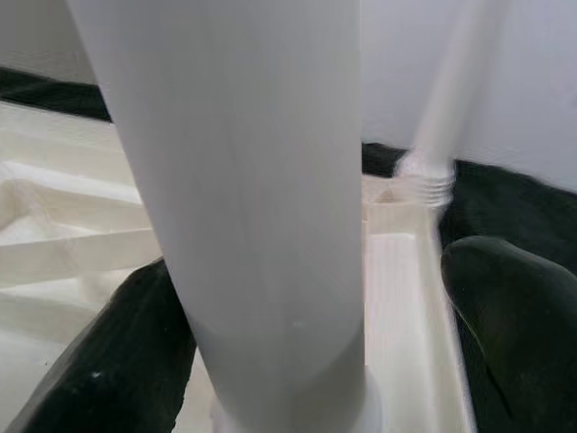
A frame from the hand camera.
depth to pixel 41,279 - 26.1 cm
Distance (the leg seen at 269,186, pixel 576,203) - 47.1 cm
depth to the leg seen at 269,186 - 5.6 cm
